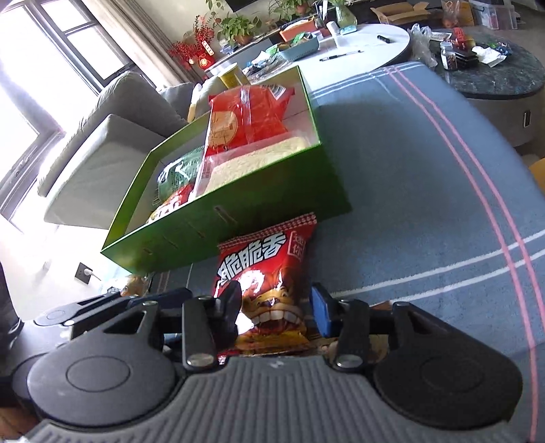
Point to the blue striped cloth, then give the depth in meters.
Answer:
[426, 191], 0.168 meters

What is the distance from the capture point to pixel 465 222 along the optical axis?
0.14 metres

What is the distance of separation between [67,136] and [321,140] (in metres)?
0.77

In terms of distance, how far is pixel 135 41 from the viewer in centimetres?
152.3

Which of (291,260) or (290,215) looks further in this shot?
(290,215)

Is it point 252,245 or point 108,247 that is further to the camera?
point 108,247

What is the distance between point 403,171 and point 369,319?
15.6 cm

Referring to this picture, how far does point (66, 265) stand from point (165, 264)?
3.587 ft

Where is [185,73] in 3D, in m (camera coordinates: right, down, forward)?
(-0.858, -1.452, 1.989)

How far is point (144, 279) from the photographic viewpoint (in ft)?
0.88

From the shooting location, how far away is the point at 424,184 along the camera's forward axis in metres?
0.17

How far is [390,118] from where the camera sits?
9.23 inches

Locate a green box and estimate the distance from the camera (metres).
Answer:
(238, 218), 0.201 metres

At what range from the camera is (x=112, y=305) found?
152mm

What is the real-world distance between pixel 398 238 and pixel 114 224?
31.7 cm

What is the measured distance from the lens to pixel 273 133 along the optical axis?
26.5 cm

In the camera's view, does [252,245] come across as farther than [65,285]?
No

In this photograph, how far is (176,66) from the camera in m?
1.90

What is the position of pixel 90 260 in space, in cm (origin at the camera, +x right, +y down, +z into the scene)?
(-94.6, 17.7, 103.4)
